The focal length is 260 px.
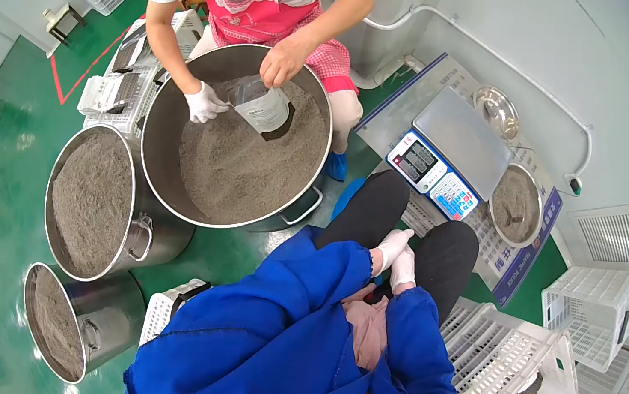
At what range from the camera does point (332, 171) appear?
1.065 metres

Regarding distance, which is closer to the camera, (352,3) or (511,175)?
(352,3)

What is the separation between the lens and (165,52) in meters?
0.516

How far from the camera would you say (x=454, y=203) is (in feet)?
2.199

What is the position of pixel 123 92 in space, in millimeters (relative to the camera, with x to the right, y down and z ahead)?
(-654, -378, 681)

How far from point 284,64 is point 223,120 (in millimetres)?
433

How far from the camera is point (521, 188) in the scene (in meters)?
0.673

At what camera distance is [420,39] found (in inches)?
39.31

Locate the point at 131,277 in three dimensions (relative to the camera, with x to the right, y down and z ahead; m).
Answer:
(-0.882, 0.373, 0.999)

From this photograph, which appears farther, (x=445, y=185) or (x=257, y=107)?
(x=445, y=185)

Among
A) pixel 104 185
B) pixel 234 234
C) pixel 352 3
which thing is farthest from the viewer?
pixel 234 234

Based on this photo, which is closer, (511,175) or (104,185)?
(104,185)

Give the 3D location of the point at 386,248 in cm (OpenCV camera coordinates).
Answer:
(15.1, 10.7, 53.3)

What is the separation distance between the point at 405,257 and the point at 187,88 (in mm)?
673

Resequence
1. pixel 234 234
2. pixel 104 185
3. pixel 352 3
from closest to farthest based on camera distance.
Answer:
pixel 352 3 < pixel 104 185 < pixel 234 234

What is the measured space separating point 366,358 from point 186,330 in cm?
31.0

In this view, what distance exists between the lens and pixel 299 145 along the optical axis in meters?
0.771

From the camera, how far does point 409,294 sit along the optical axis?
1.536ft

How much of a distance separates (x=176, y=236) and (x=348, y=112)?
0.797 metres

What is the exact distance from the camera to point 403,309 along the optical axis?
44.9 cm

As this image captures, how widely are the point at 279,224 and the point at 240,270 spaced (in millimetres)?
267

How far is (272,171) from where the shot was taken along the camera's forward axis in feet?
2.584

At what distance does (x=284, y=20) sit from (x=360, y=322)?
0.773 meters
